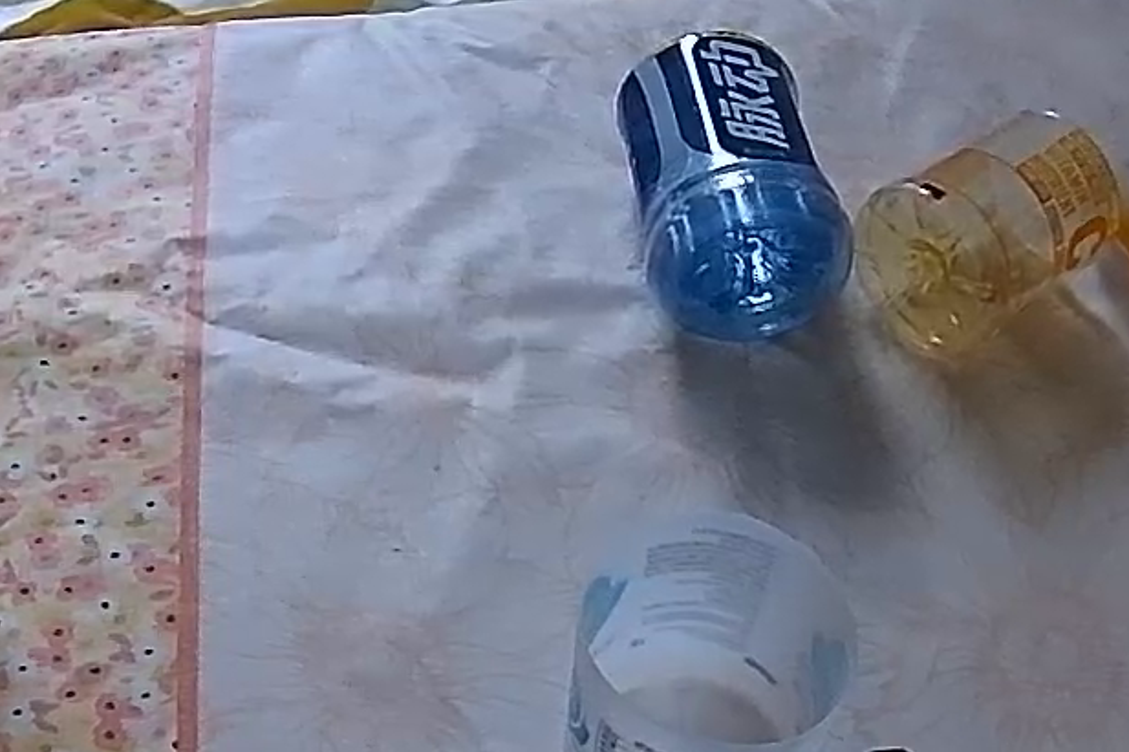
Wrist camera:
When swapping the yellow cup at (981, 249) and the blue cup at (729, 211), which object travels toward the right of the frame: the yellow cup at (981, 249) or the blue cup at (729, 211)?
(A) the blue cup
(B) the yellow cup
-> A
In a 1x2 grid whose cells are indexed by decreasing x, which cell contains the yellow cup at (981, 249), column 0 or column 1?
(A) column 0
(B) column 1
-> A
